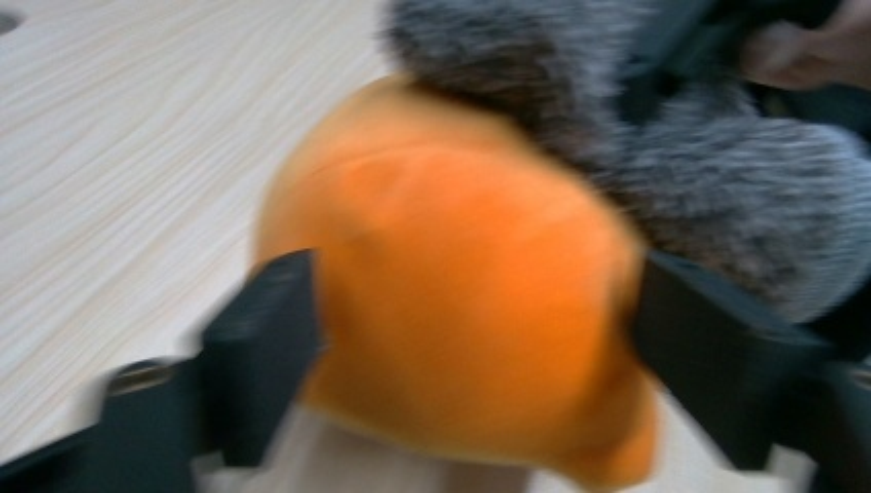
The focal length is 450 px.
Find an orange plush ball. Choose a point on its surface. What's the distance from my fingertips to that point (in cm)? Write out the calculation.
Where the fingertips would meet: pixel (473, 276), depth ≈ 11.4 cm
Orange plush ball: pixel (479, 261), depth ≈ 9.4 cm
Ahead = object depth − fingertip depth = 9.4 − 11.4 = -2.0 cm
Right of the fingertips ≈ 0.0 cm
Down from the fingertips ≈ -0.4 cm
Straight-line distance = √(ahead² + right² + down²) = √((-2.0)² + 0.0² + (-0.4)²) = 2.0 cm
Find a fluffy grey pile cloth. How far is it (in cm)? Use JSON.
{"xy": [738, 185], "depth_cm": 10.5}
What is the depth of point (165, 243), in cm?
19.9
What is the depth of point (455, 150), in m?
0.10
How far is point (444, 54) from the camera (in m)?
0.11
